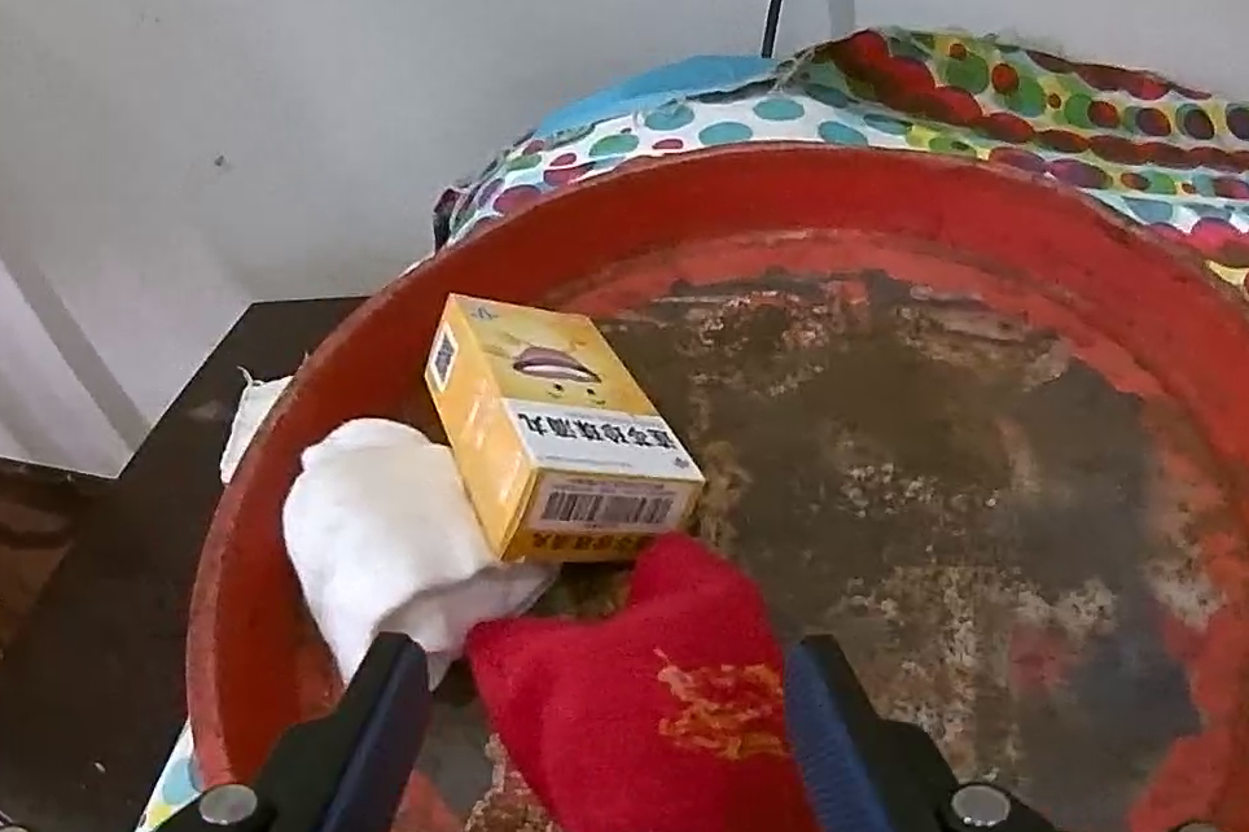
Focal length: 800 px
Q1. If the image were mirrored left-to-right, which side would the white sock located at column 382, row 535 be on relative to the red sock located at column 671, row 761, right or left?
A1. right

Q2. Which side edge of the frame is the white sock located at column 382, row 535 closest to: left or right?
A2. left

